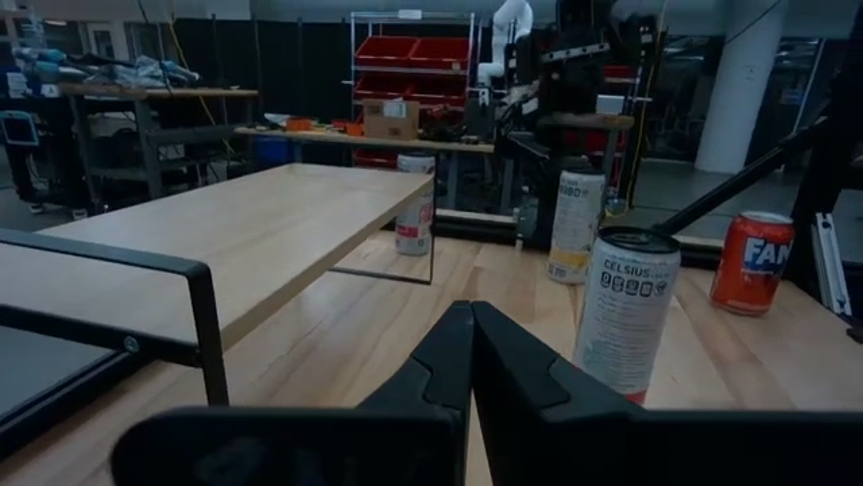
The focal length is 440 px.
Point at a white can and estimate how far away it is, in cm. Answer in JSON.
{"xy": [580, 189], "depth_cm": 58.0}
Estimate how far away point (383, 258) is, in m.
0.674
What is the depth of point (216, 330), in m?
0.175
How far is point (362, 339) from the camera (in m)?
0.458
